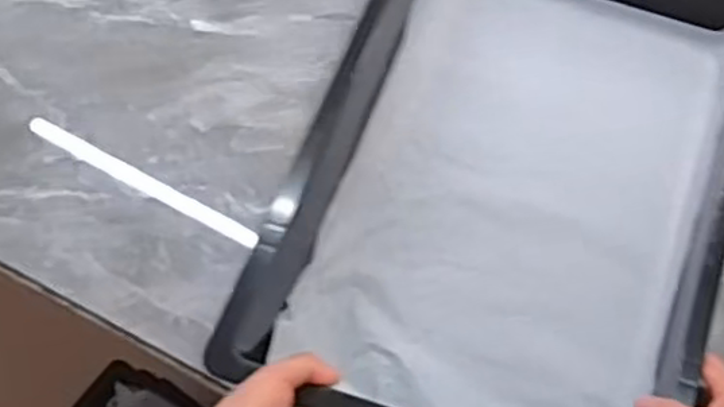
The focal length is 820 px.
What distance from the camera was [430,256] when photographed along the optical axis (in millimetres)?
657

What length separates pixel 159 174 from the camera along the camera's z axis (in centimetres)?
75.8

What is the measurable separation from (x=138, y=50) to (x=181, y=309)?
254 mm

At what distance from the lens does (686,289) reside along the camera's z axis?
0.55 meters

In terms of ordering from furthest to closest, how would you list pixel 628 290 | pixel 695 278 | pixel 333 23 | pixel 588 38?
pixel 333 23 → pixel 588 38 → pixel 628 290 → pixel 695 278

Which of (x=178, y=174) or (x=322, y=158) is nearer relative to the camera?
(x=322, y=158)

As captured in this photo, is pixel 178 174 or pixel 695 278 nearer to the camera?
pixel 695 278

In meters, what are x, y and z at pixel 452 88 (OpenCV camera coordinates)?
(0.079, -0.099, 0.704)

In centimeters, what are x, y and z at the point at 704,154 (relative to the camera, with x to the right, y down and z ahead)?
(28.7, -4.2, 65.0)

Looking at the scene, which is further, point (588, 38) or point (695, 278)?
point (588, 38)

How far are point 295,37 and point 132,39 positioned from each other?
0.15 m

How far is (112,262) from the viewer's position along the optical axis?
73.3 cm

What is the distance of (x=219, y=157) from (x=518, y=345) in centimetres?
31.3

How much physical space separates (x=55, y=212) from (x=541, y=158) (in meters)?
0.42

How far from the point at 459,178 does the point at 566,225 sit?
9.8 centimetres

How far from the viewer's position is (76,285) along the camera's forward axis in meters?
0.73

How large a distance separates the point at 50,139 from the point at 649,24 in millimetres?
536

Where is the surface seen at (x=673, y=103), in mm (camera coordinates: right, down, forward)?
(268, -87, 673)

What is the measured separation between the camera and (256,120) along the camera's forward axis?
75.3 cm

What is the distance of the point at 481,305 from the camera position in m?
0.64

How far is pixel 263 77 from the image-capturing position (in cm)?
77.0

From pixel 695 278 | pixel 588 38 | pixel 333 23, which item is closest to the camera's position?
pixel 695 278
